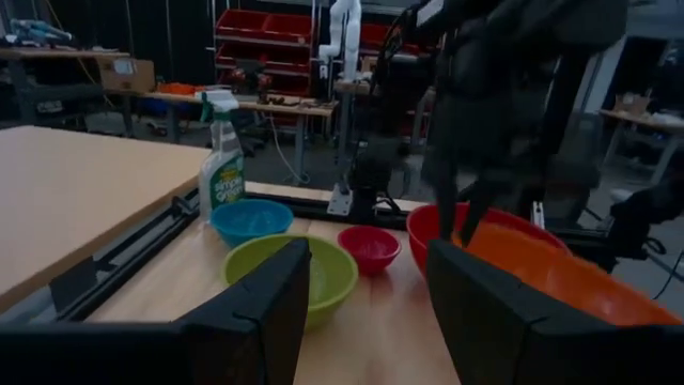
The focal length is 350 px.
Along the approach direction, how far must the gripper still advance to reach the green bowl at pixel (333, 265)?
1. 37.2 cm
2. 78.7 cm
1. 37.2 cm
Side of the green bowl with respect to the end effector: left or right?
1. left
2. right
1. left
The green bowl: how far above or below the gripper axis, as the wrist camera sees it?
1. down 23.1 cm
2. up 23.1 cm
1. down 23.1 cm
